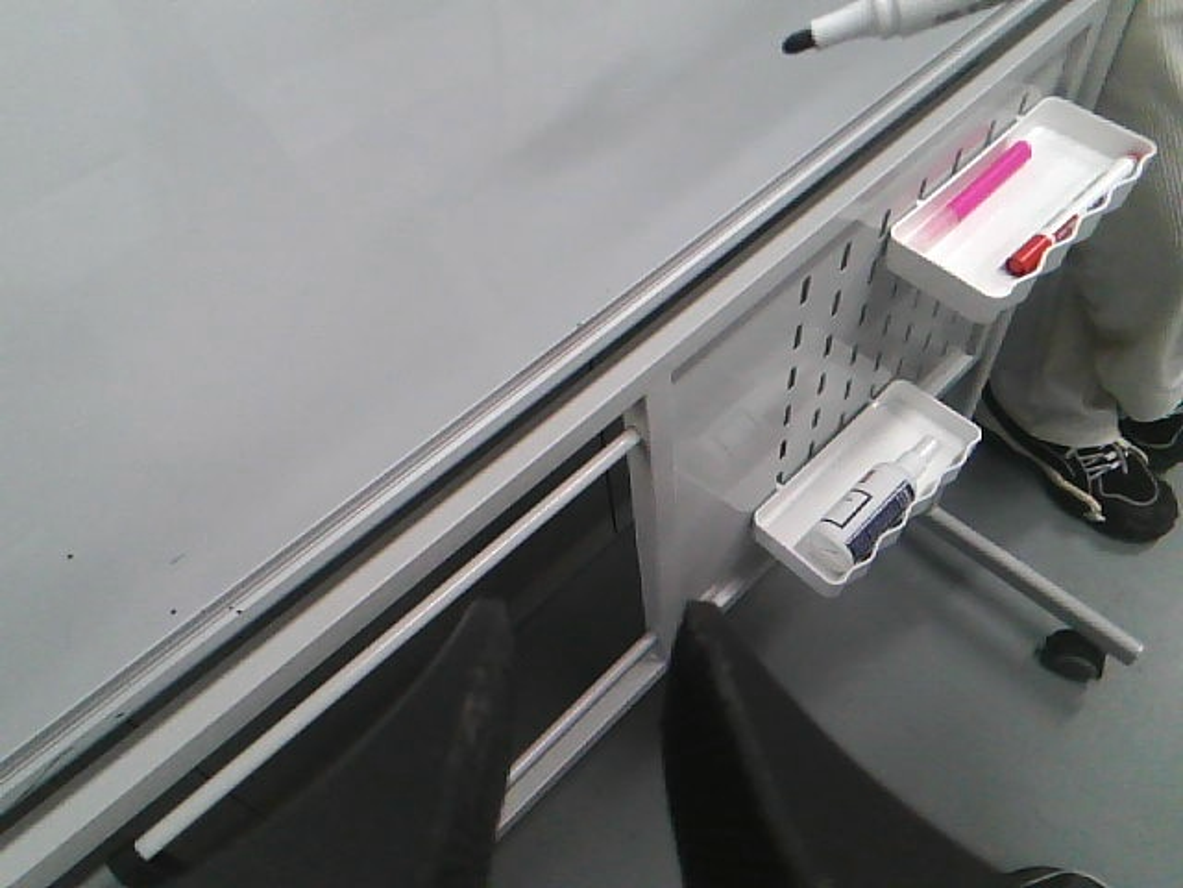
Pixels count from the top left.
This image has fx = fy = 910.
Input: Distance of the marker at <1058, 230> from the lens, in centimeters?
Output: It's roughly 59.7 centimeters from the lens.
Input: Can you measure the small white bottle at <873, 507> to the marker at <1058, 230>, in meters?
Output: Approximately 0.234 meters.
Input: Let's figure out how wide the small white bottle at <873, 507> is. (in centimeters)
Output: Approximately 4.1 centimeters.
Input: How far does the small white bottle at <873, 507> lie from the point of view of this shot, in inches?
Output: Its depth is about 27.5 inches.
